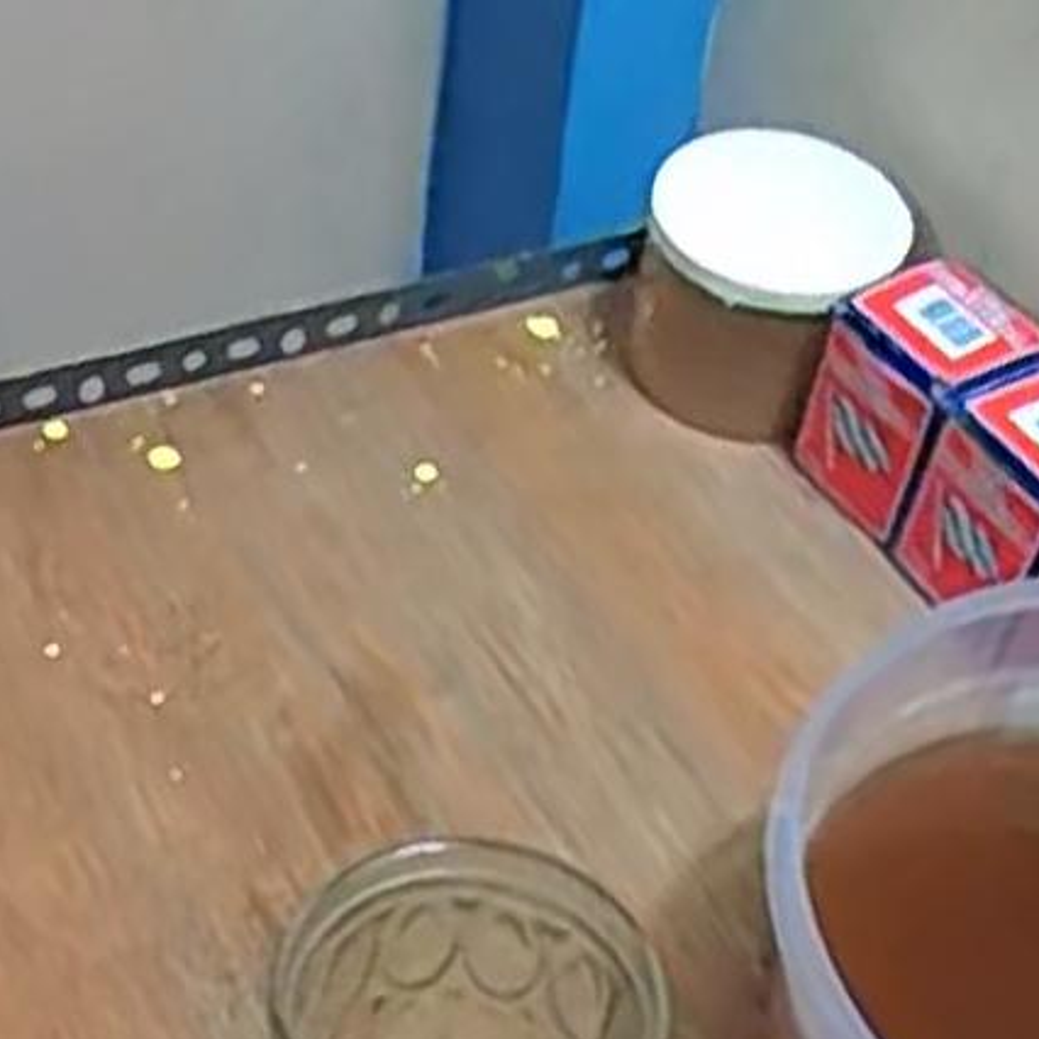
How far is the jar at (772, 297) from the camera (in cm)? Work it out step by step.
Edge pixels: (836, 142), (654, 405)
True span: about 11.2 cm
Span in pixels = sqrt((836 - 654)^2 + (405 - 142)^2) = 320 px
Focal length: about 1870 px
Distance from the camera = focal length * true span / span in pixels = 1870 * 11.2 / 320 = 65.5 cm
